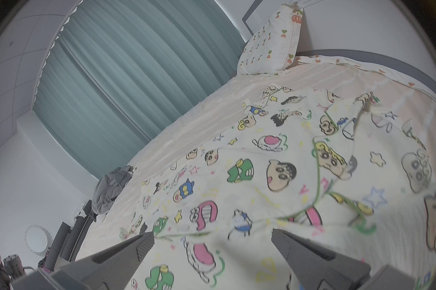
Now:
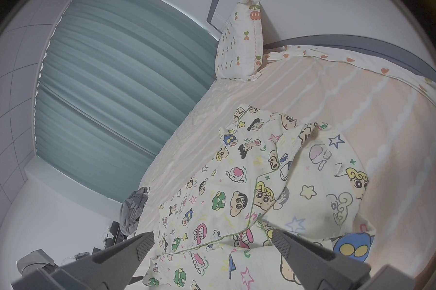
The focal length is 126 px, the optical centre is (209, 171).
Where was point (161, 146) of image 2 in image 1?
[159, 131]
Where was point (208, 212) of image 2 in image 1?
[219, 186]
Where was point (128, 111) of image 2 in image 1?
[136, 87]
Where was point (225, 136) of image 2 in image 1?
[252, 107]
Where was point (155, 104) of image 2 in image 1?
[166, 87]
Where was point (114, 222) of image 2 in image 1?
[89, 201]
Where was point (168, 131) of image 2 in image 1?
[171, 118]
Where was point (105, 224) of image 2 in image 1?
[79, 201]
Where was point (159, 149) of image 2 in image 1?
[156, 134]
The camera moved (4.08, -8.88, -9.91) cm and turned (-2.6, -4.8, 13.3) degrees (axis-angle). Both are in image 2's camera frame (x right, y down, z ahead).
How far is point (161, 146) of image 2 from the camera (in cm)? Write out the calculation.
In image 1: (159, 131)
Lens distortion: small
Without the rotation = (159, 131) rotated by (2.6, 4.8, -13.3) degrees = (162, 137)
Disparity in y = 137 - 146 = -9 px, too small to triangulate
Depth ~ 171.1 cm
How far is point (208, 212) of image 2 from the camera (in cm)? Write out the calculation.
In image 1: (219, 186)
Lens distortion: small
Without the rotation = (219, 186) rotated by (2.6, 4.8, -13.3) degrees = (232, 176)
Disparity in y = 176 - 212 = -36 px
Pixels from centre = 176 - 171 = 5 px
Depth = (focal length * move down - pixels from centre * move ahead) / disparity = (126 * (-8.88) - 5 * (-9.91)) / (-36) = (-1118.88 - (-49.55)) / (-36) = -1069.33 / (-36) = 29.7 cm
